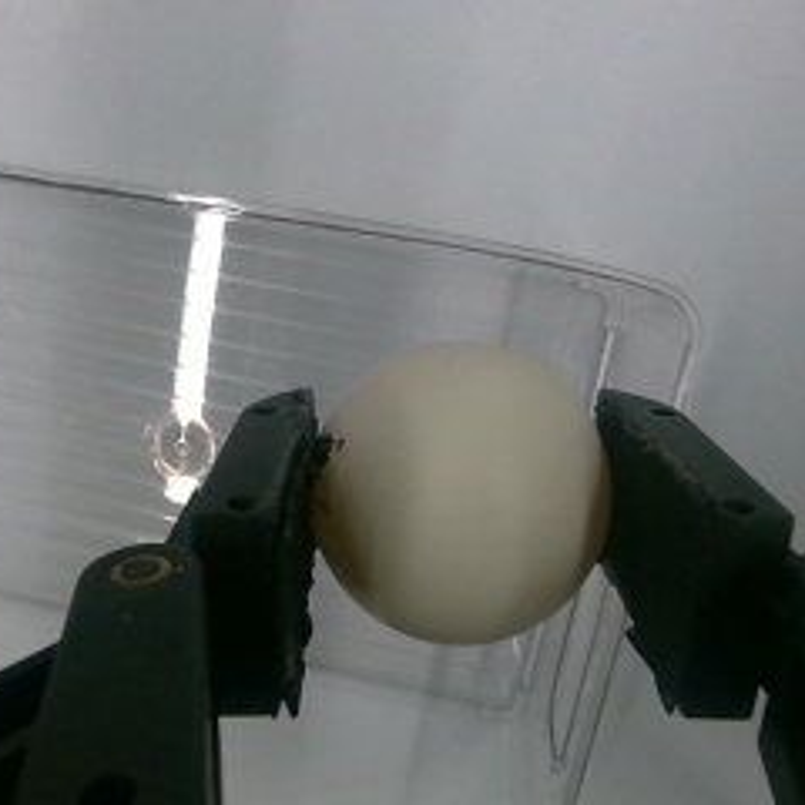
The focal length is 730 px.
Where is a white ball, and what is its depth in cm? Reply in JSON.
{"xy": [464, 477], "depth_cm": 7.6}
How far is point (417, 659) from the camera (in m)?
0.260
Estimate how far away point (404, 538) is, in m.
0.077
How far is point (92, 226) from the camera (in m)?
0.233
